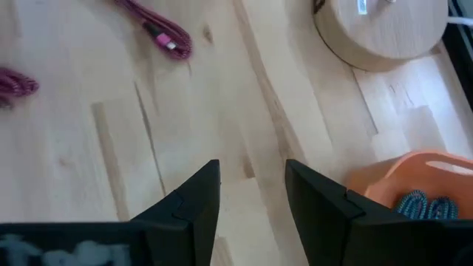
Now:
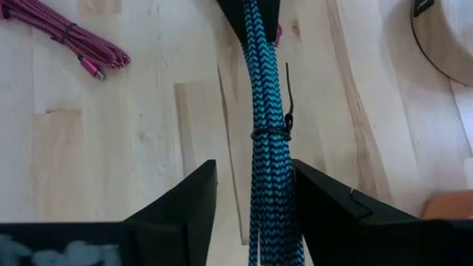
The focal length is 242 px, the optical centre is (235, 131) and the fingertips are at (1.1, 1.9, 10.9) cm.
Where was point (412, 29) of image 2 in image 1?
[315, 25]
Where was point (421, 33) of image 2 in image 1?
[322, 28]
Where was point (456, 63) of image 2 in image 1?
[352, 53]
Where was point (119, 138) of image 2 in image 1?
[37, 168]
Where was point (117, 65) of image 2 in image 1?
[23, 93]
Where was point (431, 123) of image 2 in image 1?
[341, 108]
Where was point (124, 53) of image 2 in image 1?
[29, 79]
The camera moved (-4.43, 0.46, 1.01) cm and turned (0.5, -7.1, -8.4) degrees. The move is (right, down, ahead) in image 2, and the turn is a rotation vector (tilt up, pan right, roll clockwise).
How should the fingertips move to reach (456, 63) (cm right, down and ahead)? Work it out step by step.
In image 1: (352, 53)
Lens distortion: small
Corrected for the turn = (352, 53) rotated by (-0.5, 7.1, 8.4) degrees = (402, 71)
Shift in x = 402 - 456 = -54 px
Pixels from centre = 402 - 235 = 167 px
Depth = (focal length · move right - pixels from centre · move ahead) / shift = (242 · (-4.43) - 167 · 1.01) / (-54) = (-1072.06 - 168.67) / (-54) = -1240.73 / (-54) = 23.0 cm
Right of the camera ≈ 21.4 cm
Down from the camera ≈ -6.6 cm
From the fingertips = (right, down, depth) - fingertips = (21.4, -6.6, 23.0) - (1.1, 1.9, 10.9) = (20.3, -8.5, 12.1) cm
Between the fingers? no
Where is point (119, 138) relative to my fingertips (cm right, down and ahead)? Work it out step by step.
In image 1: (37, 168)
Lens distortion: small
Corrected for the turn = (37, 168) rotated by (-0.5, 7.1, 8.4) degrees = (79, 142)
Shift in x = 79 - 119 = -40 px
Pixels from centre = 79 - 235 = -156 px
Depth = (focal length · move right - pixels from centre · move ahead) / shift = (242 · (-4.43) - (-156) · 1.01) / (-40) = (-1072.06 - (-157.56)) / (-40) = -914.5 / (-40) = 22.9 cm
Right of the camera = (x - centre x) · depth / focal length = (119 - 235) · 22.9 / 242 = -11.0 cm
Down from the camera = (y - centre y) · depth / focal length = (138 - 131) · 22.9 / 242 = 0.7 cm
From the fingertips = (right, down, depth) - fingertips = (-11.0, 0.7, 22.9) - (1.1, 1.9, 10.9) = (-12.1, -1.2, 12.0) cm
Between the fingers? no
